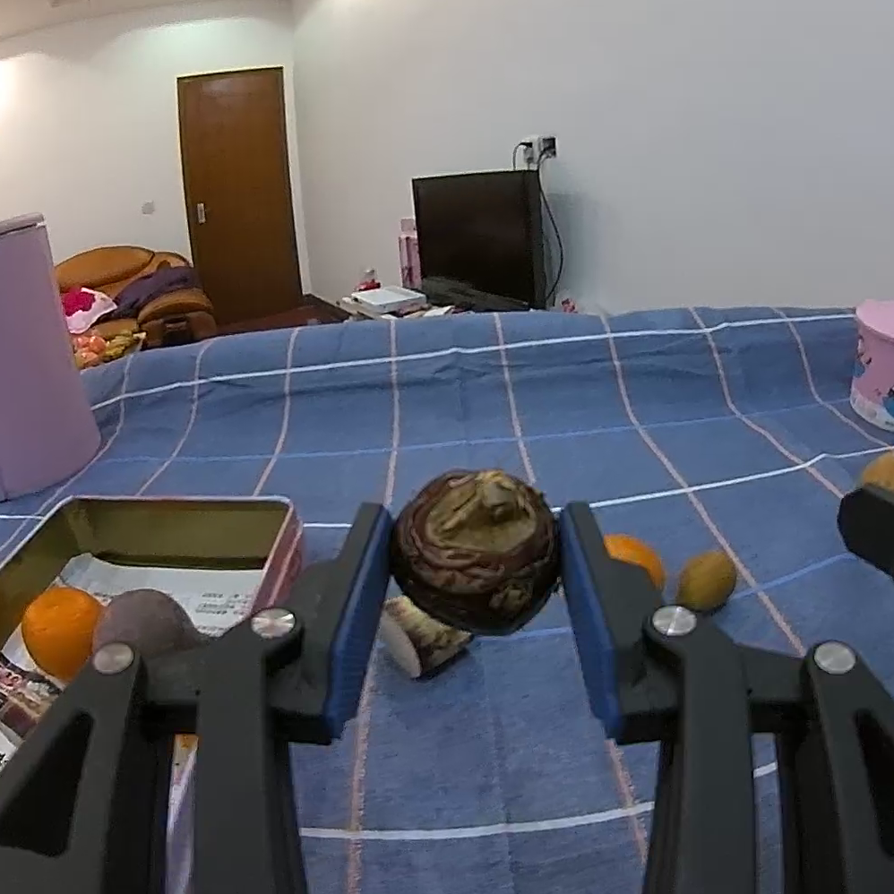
If the image were cropped to keep only x < width / 2, would the pink kettle be cut out?

No

Cutting away the image from the top down, is the small yellow-brown fruit at (x=710, y=578) gone before the pink kettle?

No

Using only one horizontal arrow key, which one, right or left, walks a crosshair from the pink kettle onto the dark wrinkled fruit at (x=477, y=541)?

Right

Which direction, left or right from the camera's perspective, does the small yellow-brown fruit at (x=710, y=578) travel if someone pushes it directly toward the dark wrinkled fruit at (x=477, y=541)?

Left

